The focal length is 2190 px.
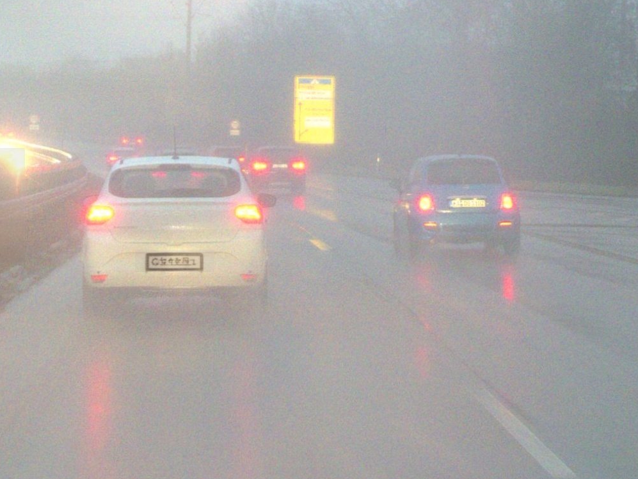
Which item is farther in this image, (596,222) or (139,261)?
(596,222)

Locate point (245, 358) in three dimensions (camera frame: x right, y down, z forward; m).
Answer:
(-0.64, 1.03, 19.10)

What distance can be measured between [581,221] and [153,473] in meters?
13.0

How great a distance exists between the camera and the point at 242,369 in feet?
62.5

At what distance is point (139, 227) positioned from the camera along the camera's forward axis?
19.1m

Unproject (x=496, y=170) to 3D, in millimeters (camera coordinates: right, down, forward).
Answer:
(2494, -974, 30876)

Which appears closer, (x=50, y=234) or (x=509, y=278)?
(x=50, y=234)

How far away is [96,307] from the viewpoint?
1901 centimetres

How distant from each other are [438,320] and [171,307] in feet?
40.2

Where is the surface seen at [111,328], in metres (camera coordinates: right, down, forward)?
(-1.80, 0.77, 18.99)

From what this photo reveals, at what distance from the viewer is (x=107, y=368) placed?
19031 mm

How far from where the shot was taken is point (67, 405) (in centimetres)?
1885

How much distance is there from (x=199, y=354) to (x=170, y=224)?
1148 millimetres

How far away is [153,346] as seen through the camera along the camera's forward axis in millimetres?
19003

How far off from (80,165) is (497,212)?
501 inches

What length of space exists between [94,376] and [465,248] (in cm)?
1254

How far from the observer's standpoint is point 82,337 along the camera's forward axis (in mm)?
19012

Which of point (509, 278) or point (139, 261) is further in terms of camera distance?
point (509, 278)

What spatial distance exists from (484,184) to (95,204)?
1260 centimetres

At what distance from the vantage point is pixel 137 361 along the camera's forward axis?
1901 centimetres

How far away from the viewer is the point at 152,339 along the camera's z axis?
1903 cm
